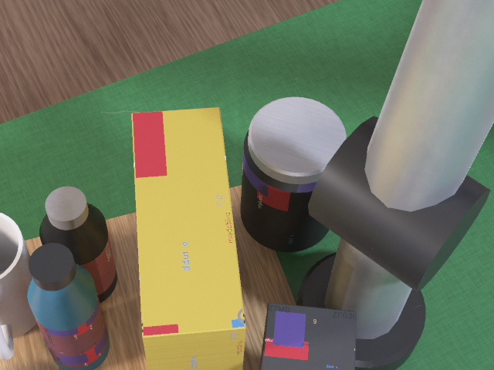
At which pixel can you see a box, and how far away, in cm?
(186, 243), 53.0 cm

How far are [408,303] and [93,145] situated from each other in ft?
1.076

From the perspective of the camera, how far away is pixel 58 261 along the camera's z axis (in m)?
0.575

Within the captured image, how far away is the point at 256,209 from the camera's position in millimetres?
709

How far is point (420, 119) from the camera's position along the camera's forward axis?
46.3cm

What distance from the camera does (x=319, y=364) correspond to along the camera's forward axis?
1.750 ft

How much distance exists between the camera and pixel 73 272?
0.579 m

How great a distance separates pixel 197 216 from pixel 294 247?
0.215 metres

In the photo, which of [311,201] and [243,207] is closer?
[311,201]

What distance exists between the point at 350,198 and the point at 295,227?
183mm

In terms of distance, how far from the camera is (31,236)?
755 millimetres

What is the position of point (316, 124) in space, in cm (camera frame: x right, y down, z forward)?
(5.4, -4.8, 67.4)

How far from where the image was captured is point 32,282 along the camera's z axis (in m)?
0.598

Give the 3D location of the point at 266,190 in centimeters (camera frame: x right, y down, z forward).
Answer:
(1.6, 0.5, 67.4)

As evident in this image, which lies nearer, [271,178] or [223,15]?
[271,178]

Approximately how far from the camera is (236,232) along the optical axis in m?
0.763

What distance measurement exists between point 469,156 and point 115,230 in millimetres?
370

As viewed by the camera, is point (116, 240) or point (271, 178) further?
point (116, 240)
